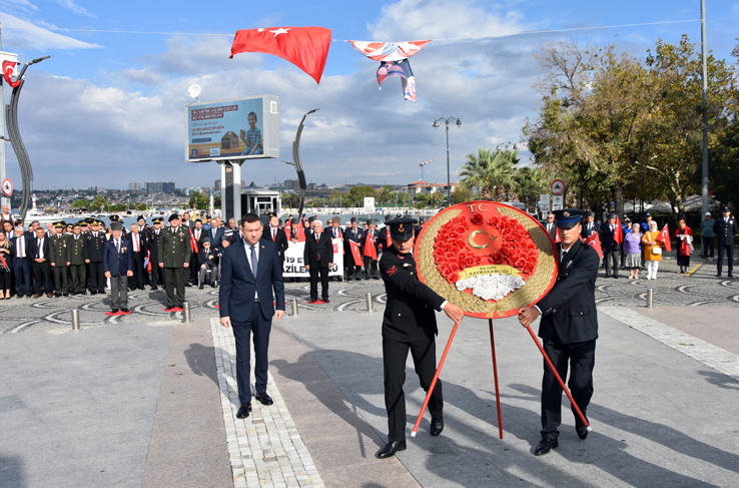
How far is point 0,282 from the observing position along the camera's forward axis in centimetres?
1430

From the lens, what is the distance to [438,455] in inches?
179

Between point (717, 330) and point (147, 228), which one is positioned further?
point (147, 228)

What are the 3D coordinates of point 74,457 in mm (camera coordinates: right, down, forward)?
(-2476, 1791, 4676)

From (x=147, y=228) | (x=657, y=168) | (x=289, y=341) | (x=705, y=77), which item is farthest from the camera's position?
(x=657, y=168)

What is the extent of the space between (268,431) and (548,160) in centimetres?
2360

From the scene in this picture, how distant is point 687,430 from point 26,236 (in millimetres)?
15229

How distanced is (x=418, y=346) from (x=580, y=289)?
141 centimetres

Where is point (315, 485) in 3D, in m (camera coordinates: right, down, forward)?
(-0.39, 1.77, 4.07)

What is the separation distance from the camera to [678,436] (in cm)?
478

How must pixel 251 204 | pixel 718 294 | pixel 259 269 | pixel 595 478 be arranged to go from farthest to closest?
1. pixel 251 204
2. pixel 718 294
3. pixel 259 269
4. pixel 595 478

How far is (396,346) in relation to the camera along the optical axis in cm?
468

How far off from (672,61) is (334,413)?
29814 mm

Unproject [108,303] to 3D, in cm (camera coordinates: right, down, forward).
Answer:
(-624, 141, 1332)

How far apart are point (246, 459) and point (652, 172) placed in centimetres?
3011

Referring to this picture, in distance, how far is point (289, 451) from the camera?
471cm

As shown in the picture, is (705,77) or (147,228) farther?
(705,77)

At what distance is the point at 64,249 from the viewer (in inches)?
569

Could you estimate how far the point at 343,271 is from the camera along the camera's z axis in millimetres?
17625

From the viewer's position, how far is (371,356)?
7.84m

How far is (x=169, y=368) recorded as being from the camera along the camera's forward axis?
24.3 ft

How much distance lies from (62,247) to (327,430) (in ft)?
39.7

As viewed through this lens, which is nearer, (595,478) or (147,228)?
(595,478)
